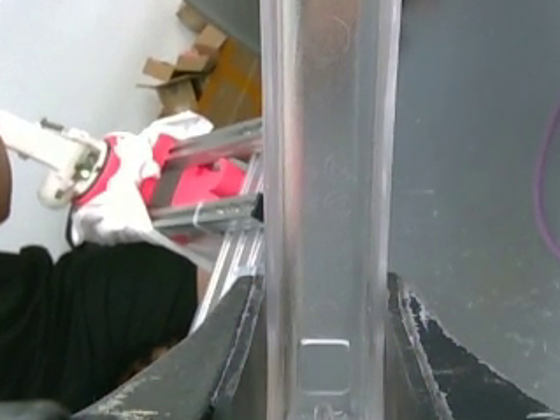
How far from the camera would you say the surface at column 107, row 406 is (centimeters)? 8.1 cm.
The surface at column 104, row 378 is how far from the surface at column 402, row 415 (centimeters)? 107.8 cm.
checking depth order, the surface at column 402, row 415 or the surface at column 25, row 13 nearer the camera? The surface at column 402, row 415.
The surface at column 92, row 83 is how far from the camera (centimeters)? 230.2 cm.
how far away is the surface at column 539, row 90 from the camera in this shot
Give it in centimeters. 56.3 cm.
